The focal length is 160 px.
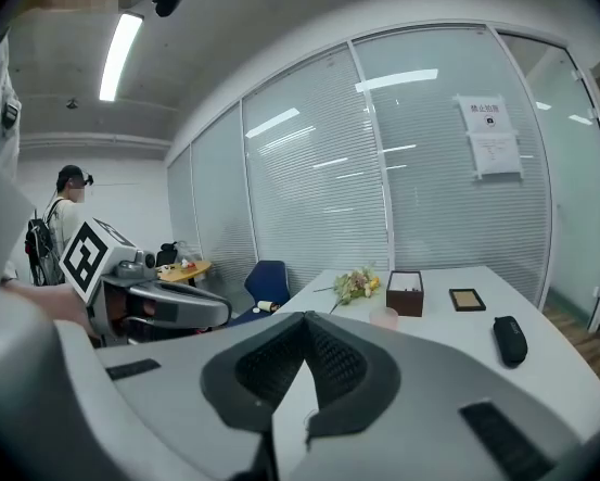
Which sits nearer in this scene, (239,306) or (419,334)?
(419,334)

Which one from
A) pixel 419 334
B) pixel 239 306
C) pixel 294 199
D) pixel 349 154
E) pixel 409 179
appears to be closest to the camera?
pixel 419 334

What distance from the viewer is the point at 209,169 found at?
166.7 cm

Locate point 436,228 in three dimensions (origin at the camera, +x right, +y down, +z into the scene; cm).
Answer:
(75.5, -6.0, 74.6)

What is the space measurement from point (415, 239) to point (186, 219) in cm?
272.4

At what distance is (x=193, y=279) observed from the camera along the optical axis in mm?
1747

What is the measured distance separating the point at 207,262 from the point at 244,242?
0.737 metres

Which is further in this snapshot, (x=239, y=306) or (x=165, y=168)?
(x=165, y=168)

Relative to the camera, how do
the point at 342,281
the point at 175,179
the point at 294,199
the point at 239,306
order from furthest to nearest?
the point at 175,179 → the point at 239,306 → the point at 294,199 → the point at 342,281

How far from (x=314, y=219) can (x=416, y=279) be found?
0.718 metres

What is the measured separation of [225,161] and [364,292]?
168.8cm

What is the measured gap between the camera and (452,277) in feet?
2.016

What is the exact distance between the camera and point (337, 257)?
1071 mm

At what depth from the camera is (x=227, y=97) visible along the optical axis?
1.338 meters

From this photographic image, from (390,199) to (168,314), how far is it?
100.0 cm

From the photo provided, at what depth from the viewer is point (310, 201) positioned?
3.618 ft

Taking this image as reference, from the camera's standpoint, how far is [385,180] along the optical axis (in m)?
0.830

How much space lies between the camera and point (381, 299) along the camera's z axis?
0.622 m

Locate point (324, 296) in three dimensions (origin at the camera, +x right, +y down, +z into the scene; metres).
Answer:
(0.114, 0.261, 0.732)

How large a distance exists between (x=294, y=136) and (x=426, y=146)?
2.866 feet

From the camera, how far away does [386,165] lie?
2.701 feet

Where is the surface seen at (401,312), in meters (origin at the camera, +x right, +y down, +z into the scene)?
(0.346, 0.248, 0.483)
